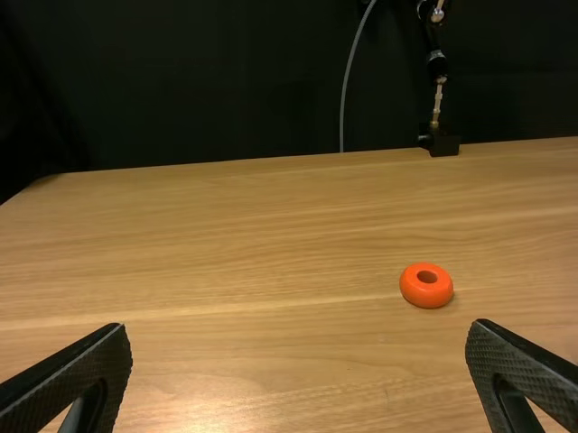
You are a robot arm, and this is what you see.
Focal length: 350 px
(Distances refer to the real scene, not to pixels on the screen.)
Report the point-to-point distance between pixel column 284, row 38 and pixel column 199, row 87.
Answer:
Approximately 6.9 inches.
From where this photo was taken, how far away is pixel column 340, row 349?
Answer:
Somewhere near 10.4 inches.
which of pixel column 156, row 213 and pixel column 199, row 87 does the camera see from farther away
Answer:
Pixel column 199, row 87 is further.
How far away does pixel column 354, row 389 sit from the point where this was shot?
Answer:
It's roughly 9.3 inches from the lens.
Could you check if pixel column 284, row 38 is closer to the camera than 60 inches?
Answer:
yep
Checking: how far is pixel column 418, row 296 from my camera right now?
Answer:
Depth: 11.4 inches.
